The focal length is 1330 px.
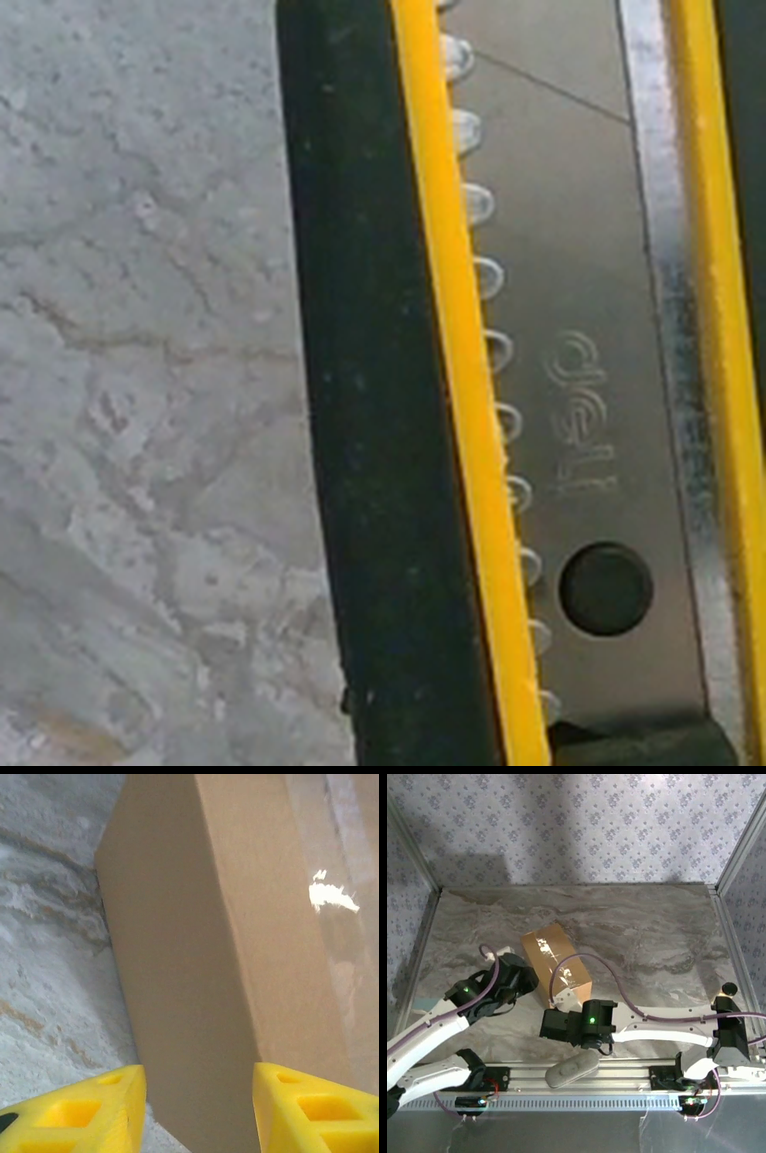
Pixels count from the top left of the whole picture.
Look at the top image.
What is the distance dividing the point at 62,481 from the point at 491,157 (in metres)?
0.175

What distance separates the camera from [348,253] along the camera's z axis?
7.4 centimetres

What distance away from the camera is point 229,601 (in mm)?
240

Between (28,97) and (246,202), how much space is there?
4.0 centimetres

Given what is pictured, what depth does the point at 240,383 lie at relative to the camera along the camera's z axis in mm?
243

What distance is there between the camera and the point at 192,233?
244 mm

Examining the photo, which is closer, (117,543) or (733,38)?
(733,38)

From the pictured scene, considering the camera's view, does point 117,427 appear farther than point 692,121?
Yes

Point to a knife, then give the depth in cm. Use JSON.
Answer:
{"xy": [573, 328], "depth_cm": 8.0}

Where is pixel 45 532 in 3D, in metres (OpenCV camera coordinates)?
(-0.056, 0.026, 0.241)

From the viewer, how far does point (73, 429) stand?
243 millimetres

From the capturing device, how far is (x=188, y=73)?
246 millimetres

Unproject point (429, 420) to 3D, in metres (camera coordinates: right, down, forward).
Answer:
(0.003, 0.002, 0.073)

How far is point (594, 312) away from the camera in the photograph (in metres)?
0.080

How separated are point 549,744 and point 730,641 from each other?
0.013 metres

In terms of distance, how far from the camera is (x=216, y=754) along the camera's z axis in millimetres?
238
